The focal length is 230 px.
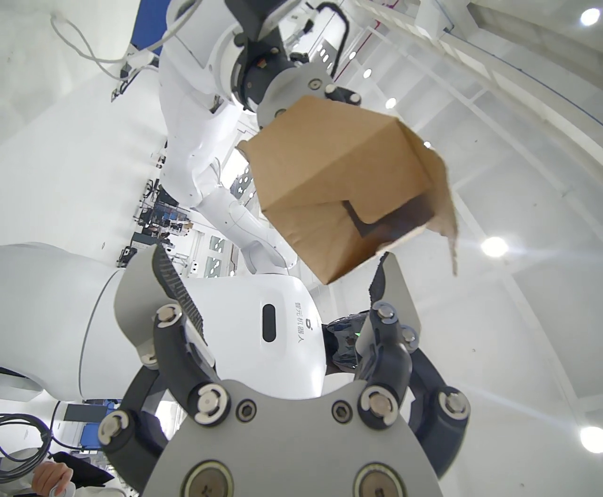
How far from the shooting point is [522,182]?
10.538 feet

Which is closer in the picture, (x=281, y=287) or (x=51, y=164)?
(x=281, y=287)

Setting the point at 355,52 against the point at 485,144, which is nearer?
the point at 485,144

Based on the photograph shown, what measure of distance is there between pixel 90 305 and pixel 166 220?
6.638 metres

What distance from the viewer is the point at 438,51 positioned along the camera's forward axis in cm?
464.9

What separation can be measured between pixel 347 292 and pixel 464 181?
3.091 m

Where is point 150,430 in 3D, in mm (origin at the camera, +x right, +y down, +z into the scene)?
(-48, 59, 71)

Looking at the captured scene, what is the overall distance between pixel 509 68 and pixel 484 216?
7.948 ft

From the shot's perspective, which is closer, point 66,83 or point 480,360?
point 66,83

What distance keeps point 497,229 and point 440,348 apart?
2154mm

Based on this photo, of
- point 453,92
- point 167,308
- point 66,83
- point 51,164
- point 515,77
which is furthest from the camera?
point 453,92

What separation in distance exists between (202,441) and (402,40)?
27.989 ft

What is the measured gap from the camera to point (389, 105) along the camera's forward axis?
5.541 m

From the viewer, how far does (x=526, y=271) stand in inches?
118.13

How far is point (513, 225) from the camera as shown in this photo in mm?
3217

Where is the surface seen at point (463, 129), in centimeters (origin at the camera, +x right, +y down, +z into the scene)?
(321.0, -236.5, 406.6)

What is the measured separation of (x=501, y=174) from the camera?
3.457 meters

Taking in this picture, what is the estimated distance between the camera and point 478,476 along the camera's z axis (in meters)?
2.894

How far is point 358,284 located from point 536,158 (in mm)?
3585

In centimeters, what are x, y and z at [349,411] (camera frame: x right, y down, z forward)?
(1.5, 4.3, 6.1)

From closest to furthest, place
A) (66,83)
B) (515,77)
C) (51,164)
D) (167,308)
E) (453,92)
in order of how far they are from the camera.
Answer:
(167,308) < (66,83) < (51,164) < (515,77) < (453,92)

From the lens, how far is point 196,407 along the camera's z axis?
0.199 ft

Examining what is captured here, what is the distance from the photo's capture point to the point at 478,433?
10.108 feet
